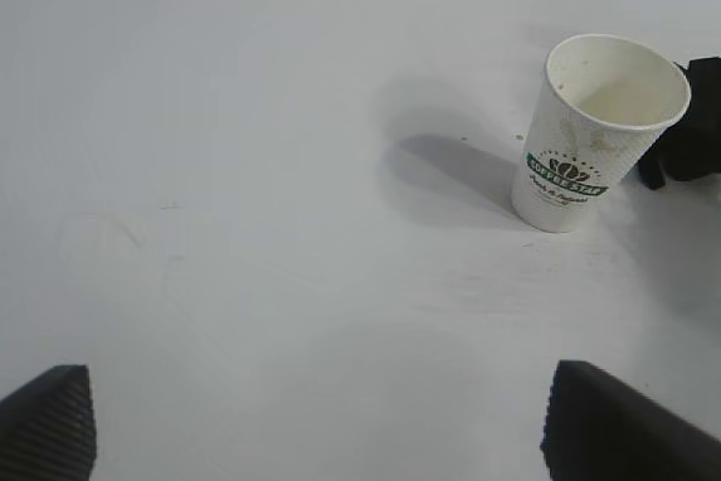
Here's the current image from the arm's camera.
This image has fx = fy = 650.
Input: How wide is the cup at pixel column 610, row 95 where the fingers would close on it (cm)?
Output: About 7.3cm
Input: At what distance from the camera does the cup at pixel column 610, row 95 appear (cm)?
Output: About 44.9cm
